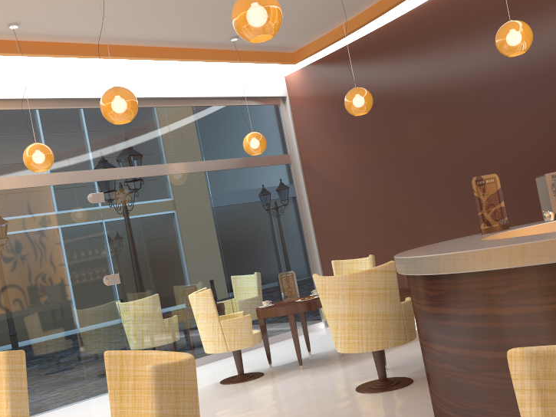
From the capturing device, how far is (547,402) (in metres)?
1.17

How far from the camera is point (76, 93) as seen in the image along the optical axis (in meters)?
8.08

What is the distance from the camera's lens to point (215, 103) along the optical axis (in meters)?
9.48

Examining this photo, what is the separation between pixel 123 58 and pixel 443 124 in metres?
3.87

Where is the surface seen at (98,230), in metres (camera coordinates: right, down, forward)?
(-2.14, 0.26, 8.04)

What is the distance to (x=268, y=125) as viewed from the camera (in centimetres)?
1005

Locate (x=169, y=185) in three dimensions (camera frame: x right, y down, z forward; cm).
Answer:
(-141, -29, 878)

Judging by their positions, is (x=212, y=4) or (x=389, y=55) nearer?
(x=212, y=4)

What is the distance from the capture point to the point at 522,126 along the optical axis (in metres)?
7.21

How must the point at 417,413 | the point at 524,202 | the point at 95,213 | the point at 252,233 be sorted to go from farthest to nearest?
the point at 252,233 → the point at 95,213 → the point at 524,202 → the point at 417,413

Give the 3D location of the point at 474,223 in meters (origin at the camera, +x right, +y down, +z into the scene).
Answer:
(2.27, 0.18, 7.95)

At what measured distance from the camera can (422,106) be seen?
27.6 ft

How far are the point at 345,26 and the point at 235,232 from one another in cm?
308

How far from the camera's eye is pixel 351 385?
5.84m

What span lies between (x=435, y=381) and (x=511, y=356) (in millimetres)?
2645

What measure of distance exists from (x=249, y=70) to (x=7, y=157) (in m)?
3.77

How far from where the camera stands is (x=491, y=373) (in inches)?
126

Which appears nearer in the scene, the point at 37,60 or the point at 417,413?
the point at 417,413

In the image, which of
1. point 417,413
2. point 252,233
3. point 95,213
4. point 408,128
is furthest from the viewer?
point 252,233

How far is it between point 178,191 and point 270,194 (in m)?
1.54

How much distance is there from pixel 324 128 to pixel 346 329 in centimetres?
488

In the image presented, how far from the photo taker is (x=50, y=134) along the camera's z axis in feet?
25.8

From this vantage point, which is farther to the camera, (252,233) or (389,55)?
(252,233)
